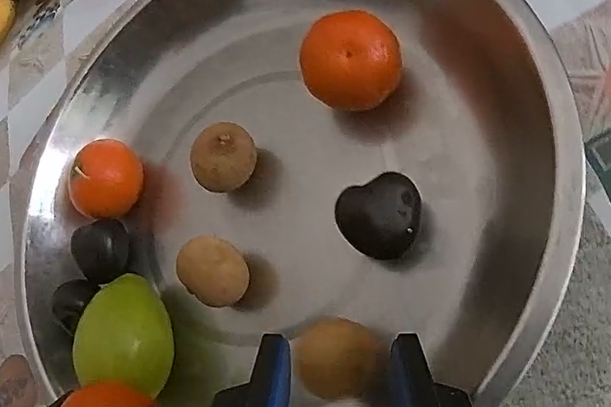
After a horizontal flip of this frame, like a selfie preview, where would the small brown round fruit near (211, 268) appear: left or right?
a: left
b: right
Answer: b
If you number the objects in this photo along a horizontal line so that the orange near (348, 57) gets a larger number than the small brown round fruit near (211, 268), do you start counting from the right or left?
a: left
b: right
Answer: a
